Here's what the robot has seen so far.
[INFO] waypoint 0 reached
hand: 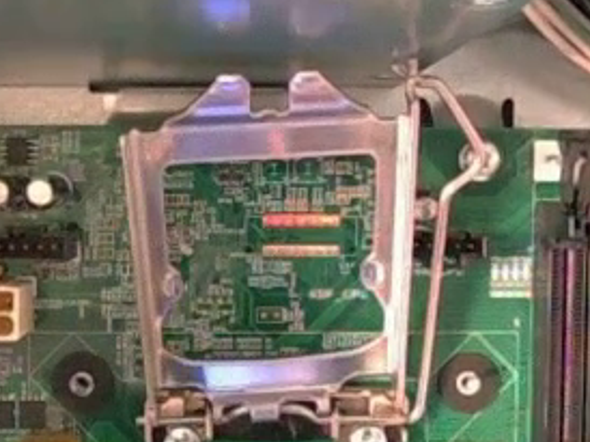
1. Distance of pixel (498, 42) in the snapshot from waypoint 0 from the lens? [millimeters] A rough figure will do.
177
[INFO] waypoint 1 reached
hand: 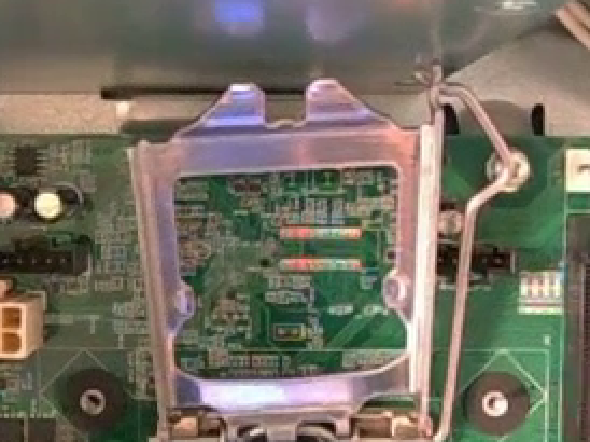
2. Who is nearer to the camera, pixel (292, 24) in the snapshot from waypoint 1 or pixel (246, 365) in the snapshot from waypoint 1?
pixel (292, 24) in the snapshot from waypoint 1
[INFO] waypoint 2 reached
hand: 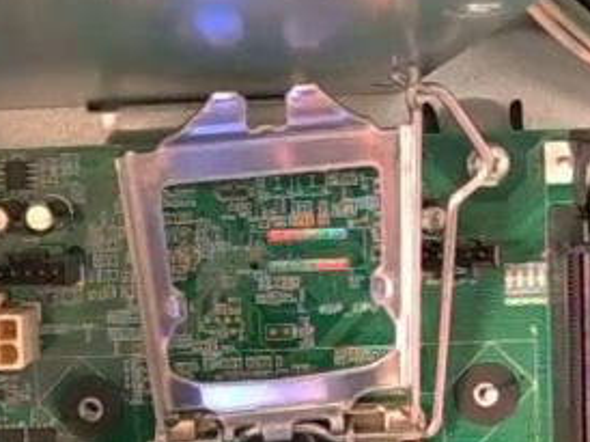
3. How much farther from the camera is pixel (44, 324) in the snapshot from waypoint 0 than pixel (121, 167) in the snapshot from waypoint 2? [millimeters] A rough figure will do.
30
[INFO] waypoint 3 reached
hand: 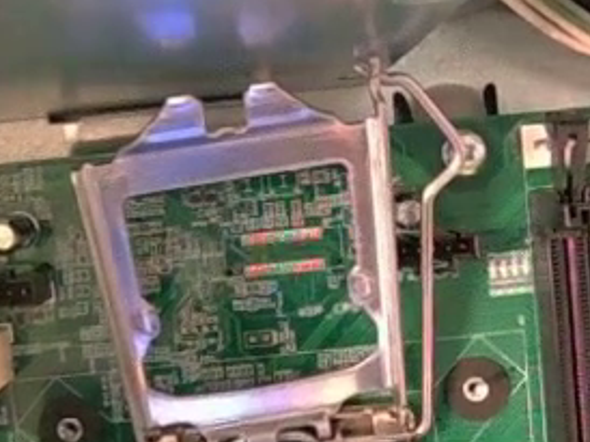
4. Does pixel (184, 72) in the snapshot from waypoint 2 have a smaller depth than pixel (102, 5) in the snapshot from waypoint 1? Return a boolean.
false
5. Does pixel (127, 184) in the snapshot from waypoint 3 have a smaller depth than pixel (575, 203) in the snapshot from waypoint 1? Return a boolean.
true
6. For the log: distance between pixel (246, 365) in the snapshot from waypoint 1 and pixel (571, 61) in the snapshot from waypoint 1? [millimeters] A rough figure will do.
86
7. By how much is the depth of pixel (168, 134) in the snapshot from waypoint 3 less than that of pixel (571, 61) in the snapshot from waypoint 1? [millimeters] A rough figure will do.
41
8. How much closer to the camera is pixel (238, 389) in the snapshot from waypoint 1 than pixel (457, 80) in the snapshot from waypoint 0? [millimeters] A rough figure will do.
23
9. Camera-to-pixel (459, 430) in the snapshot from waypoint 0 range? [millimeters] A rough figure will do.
170
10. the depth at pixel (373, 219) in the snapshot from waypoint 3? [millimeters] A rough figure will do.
139
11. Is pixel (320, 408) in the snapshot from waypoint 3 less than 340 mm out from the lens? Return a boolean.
true
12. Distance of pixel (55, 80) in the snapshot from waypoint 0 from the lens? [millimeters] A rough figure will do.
163
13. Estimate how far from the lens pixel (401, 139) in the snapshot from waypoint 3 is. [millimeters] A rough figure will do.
158
